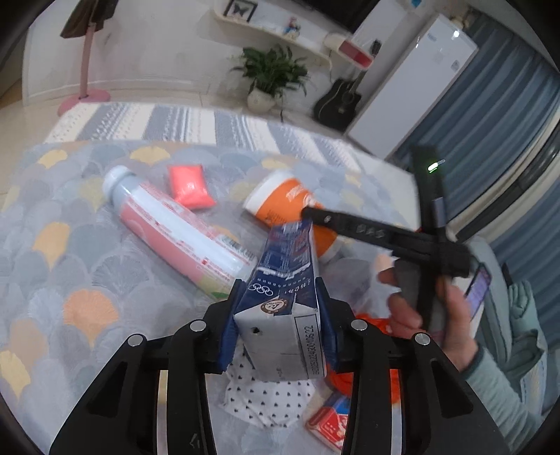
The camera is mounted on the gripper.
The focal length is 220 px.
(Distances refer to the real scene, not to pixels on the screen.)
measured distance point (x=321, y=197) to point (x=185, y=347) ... 30.5 cm
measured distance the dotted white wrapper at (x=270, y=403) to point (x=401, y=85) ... 206.1 cm
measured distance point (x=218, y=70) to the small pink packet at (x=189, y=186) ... 144.1 cm
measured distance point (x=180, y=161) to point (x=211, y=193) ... 6.6 cm
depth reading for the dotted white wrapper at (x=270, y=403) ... 13.2 cm
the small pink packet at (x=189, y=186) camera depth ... 21.2 cm
